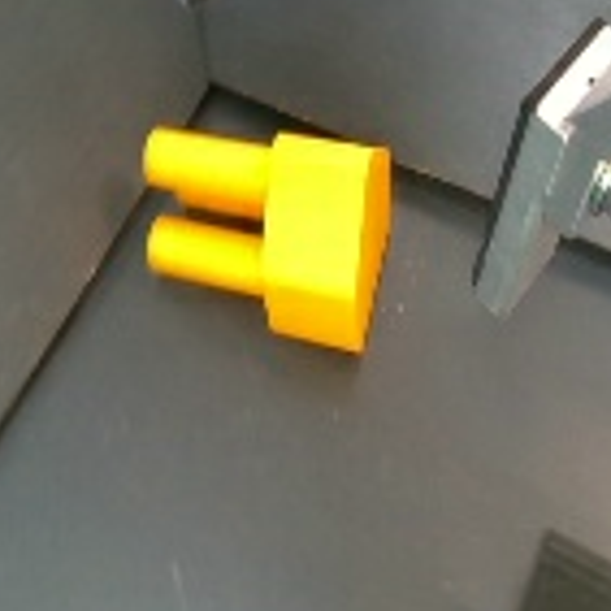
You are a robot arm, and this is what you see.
Q1. Estimate the camera's range to the surface at (214, 266).
[a] 917mm [b] 1609mm [c] 298mm [d] 522mm
A1. c

Q2. quick check: the surface at (314, 253) or the surface at (214, 301) closer to cam?
[a] the surface at (214, 301) [b] the surface at (314, 253)
A2. b

Q3. Tell me how far into the scene the surface at (556, 357) sits, measured from the camera.
[a] 109mm [b] 179mm [c] 482mm [d] 294mm
A3. d

Q4. Along the viewing direction, how far away is the surface at (32, 327)?
[a] 186mm [b] 289mm
A4. b

